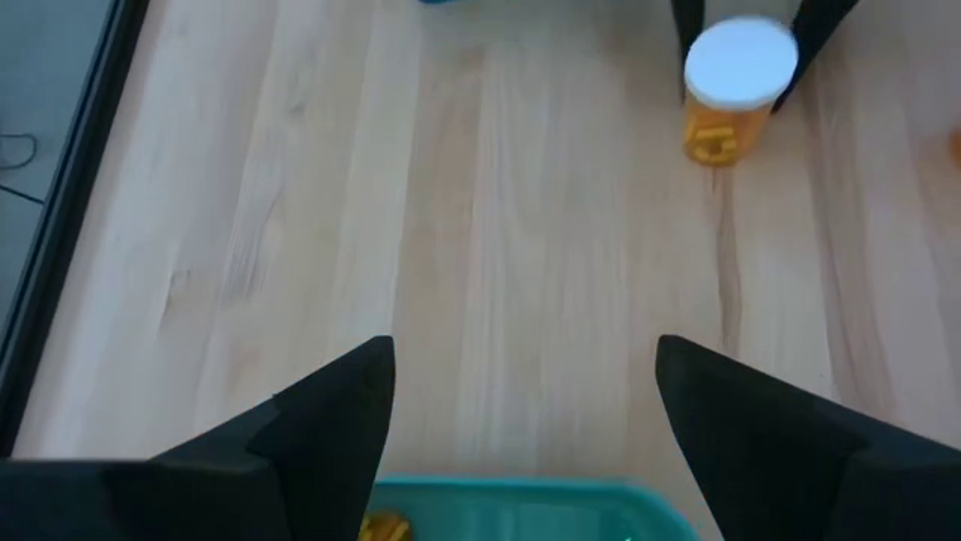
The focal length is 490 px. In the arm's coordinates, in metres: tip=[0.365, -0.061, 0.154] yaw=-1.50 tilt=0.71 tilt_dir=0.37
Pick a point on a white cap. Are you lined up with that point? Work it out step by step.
White cap: pixel (742, 57)
Where the gripper would land, going straight down: (580, 405)
Offset right in the image ≈ 0.085 m
Offset up in the image ≈ 0.143 m
Image right, in the arm's axes = (cos(yaw), sin(yaw)) = (cos(-1.50), sin(-1.50)) = (0.071, -0.997)
Image up, in the arm's axes = (-sin(yaw), cos(yaw)) = (0.997, 0.071)
Move = offset right × image right + offset up × image up = 0.085 × (0.071, -0.997) + 0.143 × (0.997, 0.071) = (0.149, -0.075) m
Target = tip + move = (0.365, -0.061) + (0.149, -0.075) = (0.514, -0.136) m
Distance to move = √(0.149² + (-0.075)²) = 0.167 m
Lined up (within 0.02 m)? 0.167 ≥ 0.02, so no
